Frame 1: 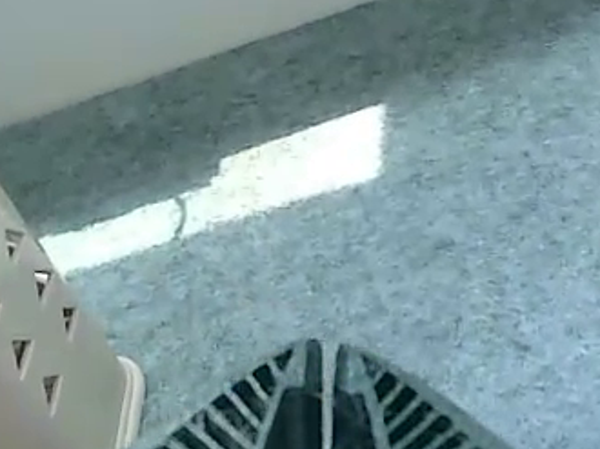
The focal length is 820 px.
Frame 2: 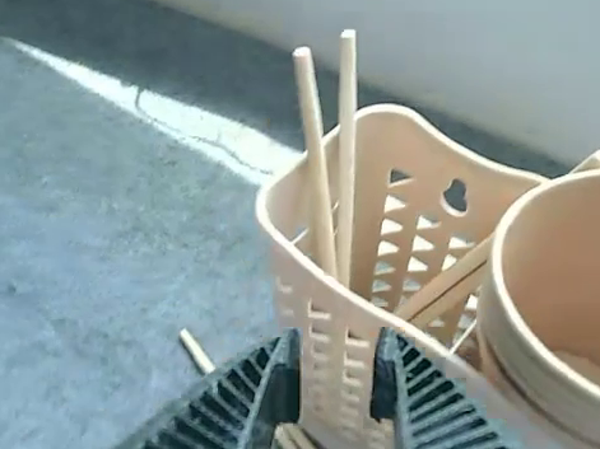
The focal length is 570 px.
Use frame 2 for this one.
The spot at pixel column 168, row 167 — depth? 41.0 cm
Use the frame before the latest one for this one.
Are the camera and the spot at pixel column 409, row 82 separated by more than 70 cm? no
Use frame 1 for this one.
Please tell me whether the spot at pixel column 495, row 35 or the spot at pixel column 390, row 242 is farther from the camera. the spot at pixel column 495, row 35
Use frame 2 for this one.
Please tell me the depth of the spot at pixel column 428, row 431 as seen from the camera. 9.3 cm
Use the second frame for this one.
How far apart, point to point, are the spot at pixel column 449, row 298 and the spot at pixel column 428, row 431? 12.4 cm
